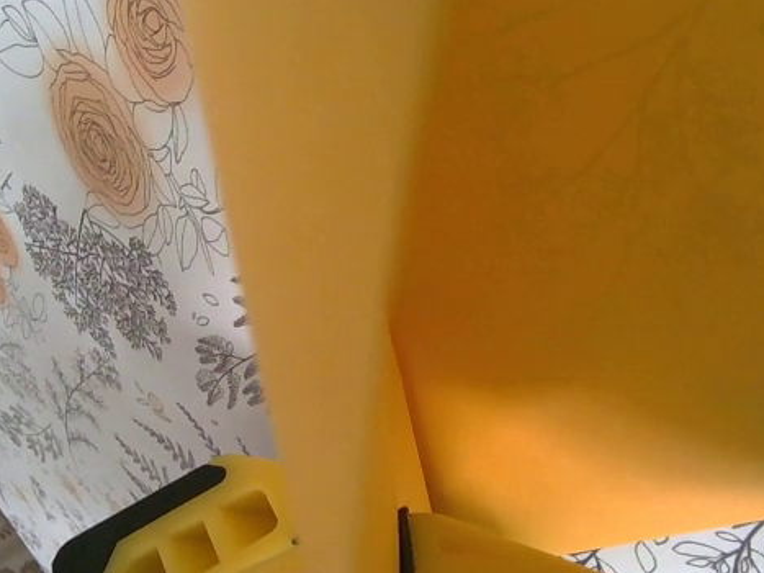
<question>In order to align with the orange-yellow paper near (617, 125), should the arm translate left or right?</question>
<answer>right</answer>
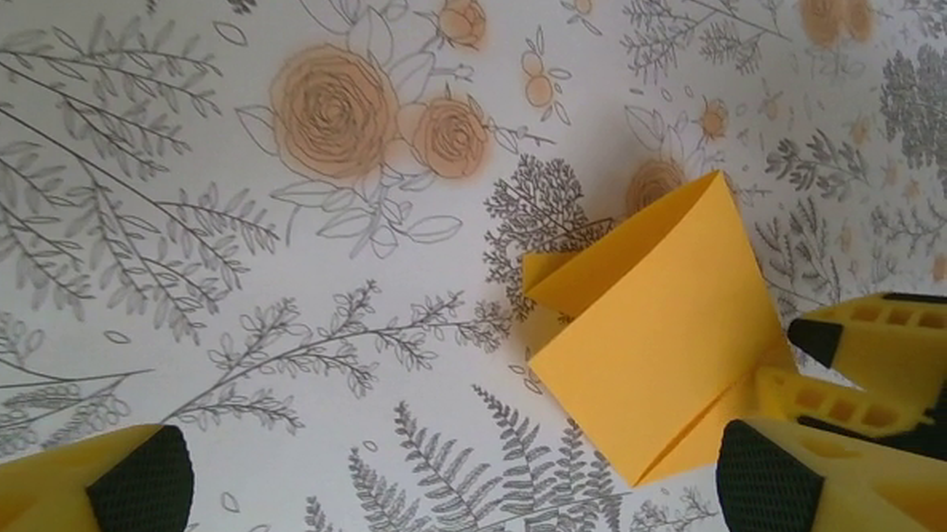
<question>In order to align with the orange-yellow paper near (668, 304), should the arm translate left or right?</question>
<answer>right</answer>
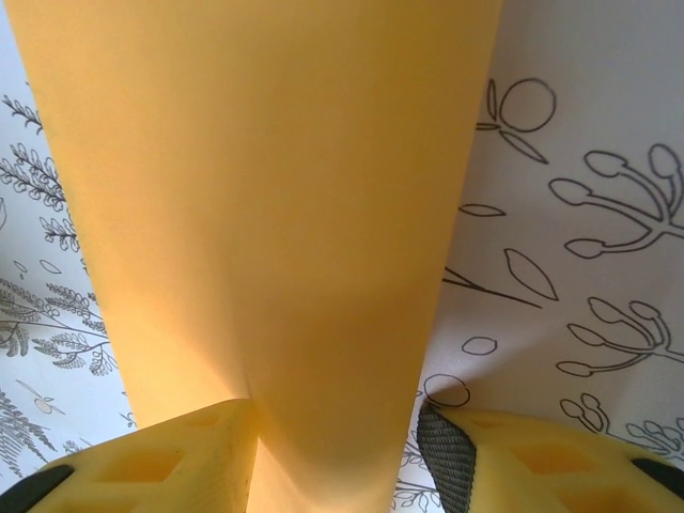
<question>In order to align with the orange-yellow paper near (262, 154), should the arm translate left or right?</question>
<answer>left</answer>
